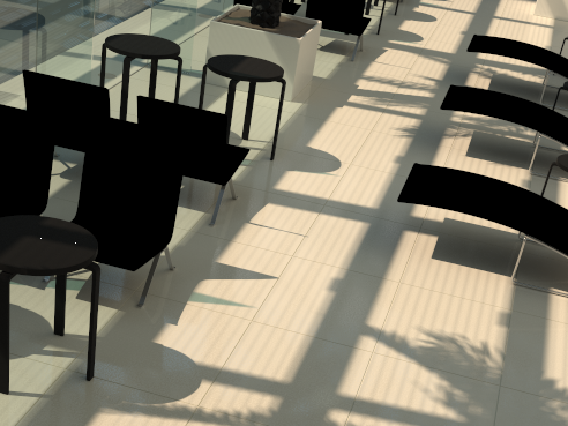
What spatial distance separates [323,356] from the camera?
6.37m

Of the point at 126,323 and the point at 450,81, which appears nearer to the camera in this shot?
the point at 126,323

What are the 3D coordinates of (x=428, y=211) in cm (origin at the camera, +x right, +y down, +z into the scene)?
(124, 1, 895)

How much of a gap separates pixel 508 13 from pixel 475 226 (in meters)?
9.44

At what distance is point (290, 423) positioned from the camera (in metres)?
5.61

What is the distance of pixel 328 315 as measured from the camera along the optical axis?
271 inches

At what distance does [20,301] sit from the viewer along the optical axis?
6405 millimetres

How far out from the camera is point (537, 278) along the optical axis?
7.99 metres

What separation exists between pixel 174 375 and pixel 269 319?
3.38 feet

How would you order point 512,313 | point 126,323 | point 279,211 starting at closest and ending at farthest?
point 126,323
point 512,313
point 279,211

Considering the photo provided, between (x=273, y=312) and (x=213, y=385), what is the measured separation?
1.07 meters

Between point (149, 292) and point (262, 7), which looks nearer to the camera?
point (149, 292)

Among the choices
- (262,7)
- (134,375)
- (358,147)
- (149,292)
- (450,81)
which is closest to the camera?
(134,375)

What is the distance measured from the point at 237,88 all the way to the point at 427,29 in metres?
5.00

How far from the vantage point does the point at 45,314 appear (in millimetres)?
6304

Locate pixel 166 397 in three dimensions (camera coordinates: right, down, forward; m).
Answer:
(-0.67, 1.04, 5.66)

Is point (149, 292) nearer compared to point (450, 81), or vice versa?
point (149, 292)

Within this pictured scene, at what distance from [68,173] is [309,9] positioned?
219 inches

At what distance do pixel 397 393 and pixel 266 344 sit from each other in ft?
2.94

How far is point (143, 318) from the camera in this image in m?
6.46

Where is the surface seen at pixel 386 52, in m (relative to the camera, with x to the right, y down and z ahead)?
(1.30, -2.00, 13.89)

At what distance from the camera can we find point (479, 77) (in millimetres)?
13392

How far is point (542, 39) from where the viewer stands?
52.4 ft
